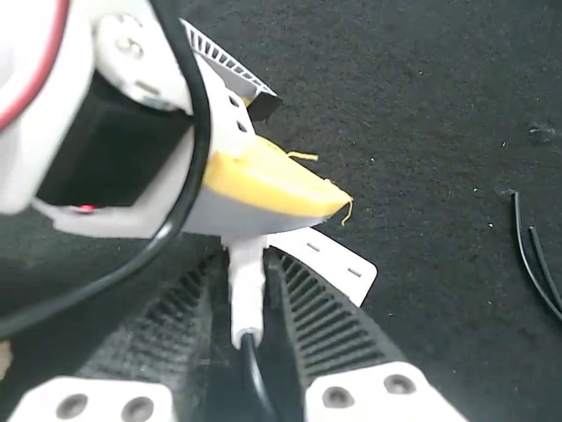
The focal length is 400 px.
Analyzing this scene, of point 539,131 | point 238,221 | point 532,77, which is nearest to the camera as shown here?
point 238,221

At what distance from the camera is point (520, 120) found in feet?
0.858

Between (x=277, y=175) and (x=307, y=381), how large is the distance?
1.95 inches

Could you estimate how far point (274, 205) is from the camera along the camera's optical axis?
10.4cm

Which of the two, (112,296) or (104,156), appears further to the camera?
(112,296)

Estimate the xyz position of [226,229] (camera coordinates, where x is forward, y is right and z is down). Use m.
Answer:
(0.107, -0.013, 0.007)

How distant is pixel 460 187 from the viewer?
0.230 m

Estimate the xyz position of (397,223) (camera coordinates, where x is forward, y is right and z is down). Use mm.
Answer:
(214, 65, 10)

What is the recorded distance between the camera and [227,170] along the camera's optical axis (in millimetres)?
93

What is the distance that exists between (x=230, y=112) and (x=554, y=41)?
1.056ft

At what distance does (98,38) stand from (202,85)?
0.021 metres

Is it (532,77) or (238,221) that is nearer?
(238,221)

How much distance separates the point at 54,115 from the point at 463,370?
19.1 cm

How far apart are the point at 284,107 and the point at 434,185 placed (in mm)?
99

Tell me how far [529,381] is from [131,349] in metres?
0.186

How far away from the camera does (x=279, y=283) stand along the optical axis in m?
0.114

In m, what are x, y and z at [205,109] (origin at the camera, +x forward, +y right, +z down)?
(0.087, -0.015, -0.021)

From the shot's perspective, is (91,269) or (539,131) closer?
(91,269)

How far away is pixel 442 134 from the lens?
0.809 ft

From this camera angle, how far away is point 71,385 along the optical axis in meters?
0.075

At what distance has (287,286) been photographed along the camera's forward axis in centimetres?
11.0

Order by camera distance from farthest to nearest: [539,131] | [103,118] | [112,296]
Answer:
[539,131] → [112,296] → [103,118]

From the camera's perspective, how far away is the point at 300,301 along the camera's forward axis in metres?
0.104
